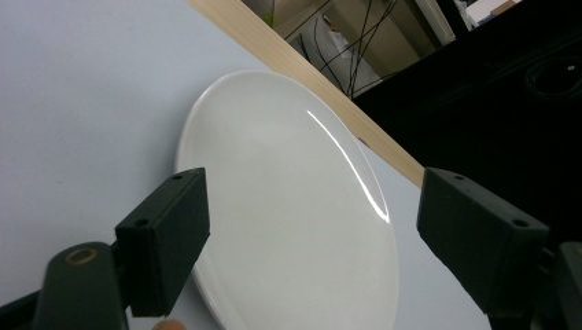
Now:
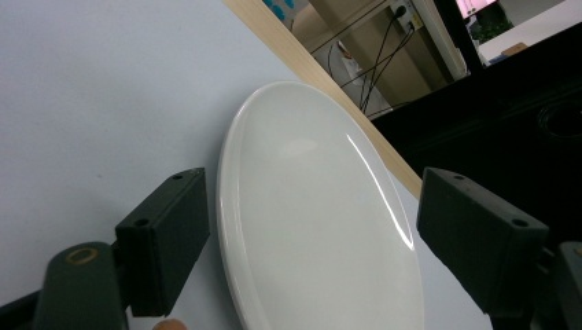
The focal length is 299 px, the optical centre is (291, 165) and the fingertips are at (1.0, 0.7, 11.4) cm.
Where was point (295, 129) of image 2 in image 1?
[262, 117]
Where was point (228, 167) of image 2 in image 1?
[184, 163]
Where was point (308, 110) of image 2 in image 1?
[274, 96]
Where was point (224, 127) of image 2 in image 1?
[181, 121]
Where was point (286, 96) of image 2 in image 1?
[249, 85]
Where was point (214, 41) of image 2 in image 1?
[171, 37]
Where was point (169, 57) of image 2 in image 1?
[123, 57]
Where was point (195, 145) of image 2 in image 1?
[153, 142]
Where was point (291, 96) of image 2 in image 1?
[255, 84]
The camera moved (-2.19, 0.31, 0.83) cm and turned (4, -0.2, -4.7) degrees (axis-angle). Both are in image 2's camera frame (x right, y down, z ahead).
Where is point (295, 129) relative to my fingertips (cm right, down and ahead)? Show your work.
In image 1: (262, 117)
Lens distortion: small
Without the rotation = (262, 117) rotated by (-4, 0.2, 4.7) degrees = (266, 136)
Disparity in x = 266 - 295 = -29 px
Pixels from centre = 266 - 291 = -25 px
Depth = (focal length * move right - pixels from centre * move ahead) / disparity = (299 * (-2.19) - (-25) * 0.83) / (-29) = (-654.81 - (-20.75)) / (-29) = -634.06 / (-29) = 21.9 cm
Right of the camera = (x - centre x) * depth / focal length = (295 - 291) * 21.9 / 299 = 0.3 cm
Down from the camera = (y - centre y) * depth / focal length = (129 - 165) * 21.9 / 299 = -2.6 cm
Offset = (right, down, depth) - fingertips = (0.3, -2.6, 21.9) - (1.0, 0.7, 11.4) = (-0.7, -3.3, 10.5) cm
Between the fingers? no
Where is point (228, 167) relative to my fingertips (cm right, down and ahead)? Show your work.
In image 1: (184, 163)
Lens distortion: small
Without the rotation = (184, 163) rotated by (-4, 0.2, 4.7) degrees = (185, 175)
Disparity in x = 185 - 228 = -43 px
Pixels from centre = 185 - 291 = -106 px
Depth = (focal length * move right - pixels from centre * move ahead) / disparity = (299 * (-2.19) - (-106) * 0.83) / (-43) = (-654.81 - (-87.98)) / (-43) = -566.83 / (-43) = 13.2 cm
Right of the camera = (x - centre x) * depth / focal length = (228 - 291) * 13.2 / 299 = -2.8 cm
Down from the camera = (y - centre y) * depth / focal length = (167 - 165) * 13.2 / 299 = 0.1 cm
Offset = (right, down, depth) - fingertips = (-2.8, 0.1, 13.2) - (1.0, 0.7, 11.4) = (-3.8, -0.6, 1.8) cm
Between the fingers? no
